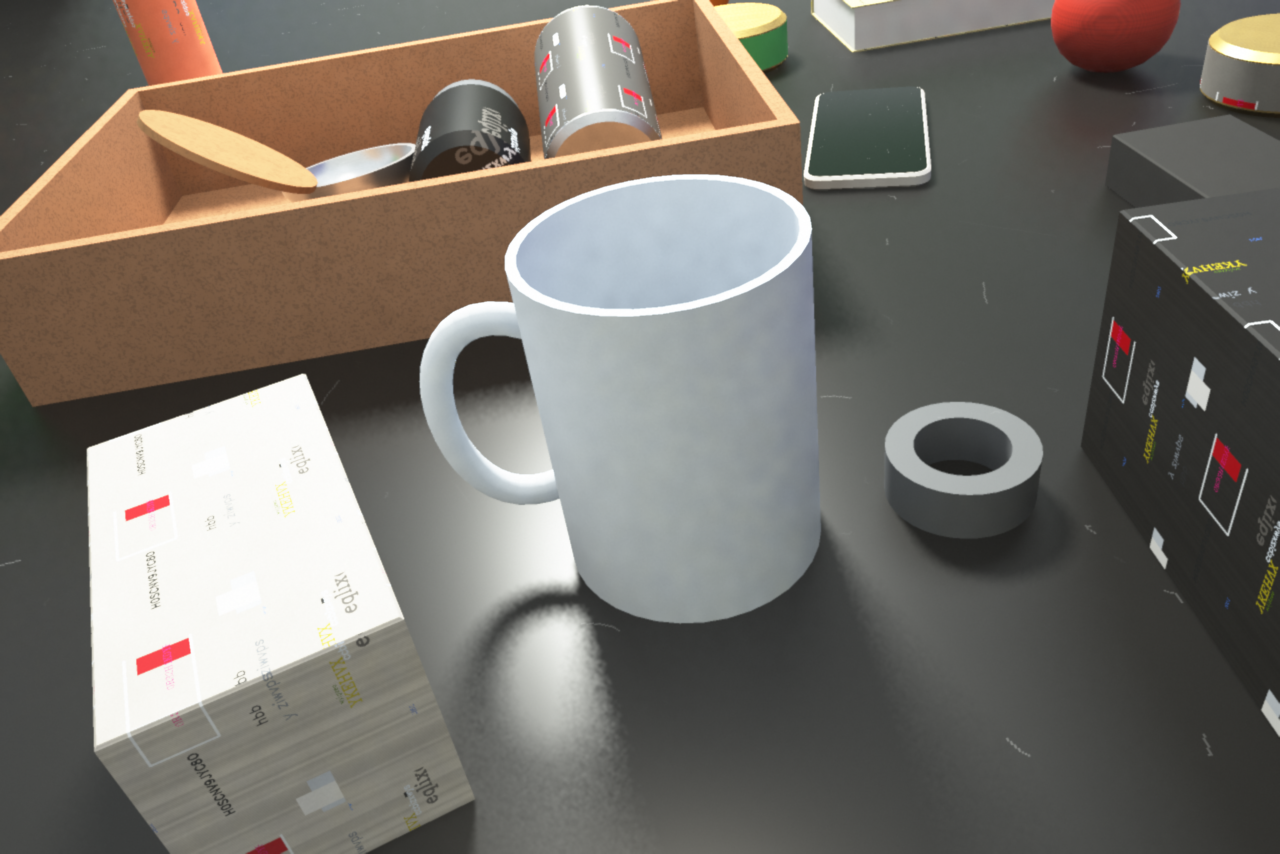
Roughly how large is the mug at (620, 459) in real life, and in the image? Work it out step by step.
Real size ≈ 13.5 cm
Opposite edges: (612, 186), (625, 611)
Size in the image = √((625 − 612)² + (611 − 186)²) = 425 px
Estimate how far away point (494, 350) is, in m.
0.46
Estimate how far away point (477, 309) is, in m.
0.29
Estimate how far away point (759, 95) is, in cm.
47.9
